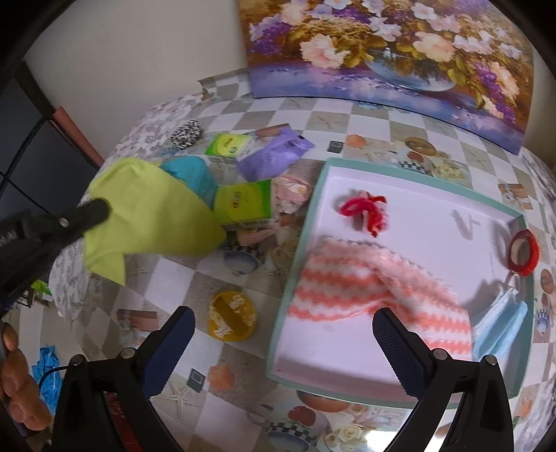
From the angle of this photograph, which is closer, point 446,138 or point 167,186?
point 167,186

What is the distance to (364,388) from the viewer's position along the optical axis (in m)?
0.152

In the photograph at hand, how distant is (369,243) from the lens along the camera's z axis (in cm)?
20.7

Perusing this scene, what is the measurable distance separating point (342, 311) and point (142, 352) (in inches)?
5.42

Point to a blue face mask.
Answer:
(500, 323)

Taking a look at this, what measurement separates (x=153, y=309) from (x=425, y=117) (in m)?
0.531

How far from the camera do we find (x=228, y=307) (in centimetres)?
19.6

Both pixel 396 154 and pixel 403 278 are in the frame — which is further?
pixel 396 154

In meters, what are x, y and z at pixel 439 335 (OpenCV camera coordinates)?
(0.111, 0.064, 0.110)

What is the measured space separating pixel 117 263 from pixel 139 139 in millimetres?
523

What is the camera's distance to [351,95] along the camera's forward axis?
0.309 meters

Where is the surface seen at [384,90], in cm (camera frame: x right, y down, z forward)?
(18.4, -27.6, 27.5)

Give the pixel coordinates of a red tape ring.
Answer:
(525, 254)

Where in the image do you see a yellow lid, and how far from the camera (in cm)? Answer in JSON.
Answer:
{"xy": [233, 318], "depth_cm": 19.1}

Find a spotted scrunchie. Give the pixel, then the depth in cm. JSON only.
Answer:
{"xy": [186, 134], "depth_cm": 31.1}

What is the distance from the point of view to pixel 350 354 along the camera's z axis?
169mm

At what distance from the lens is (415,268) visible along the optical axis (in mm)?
174

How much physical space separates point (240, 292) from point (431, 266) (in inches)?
7.83

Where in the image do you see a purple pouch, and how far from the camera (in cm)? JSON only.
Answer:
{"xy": [275, 156], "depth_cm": 25.4}

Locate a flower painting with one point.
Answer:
(400, 45)

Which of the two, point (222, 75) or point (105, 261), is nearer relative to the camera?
point (105, 261)

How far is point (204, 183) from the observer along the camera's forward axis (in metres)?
0.197

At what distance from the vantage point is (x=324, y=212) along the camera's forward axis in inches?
9.11
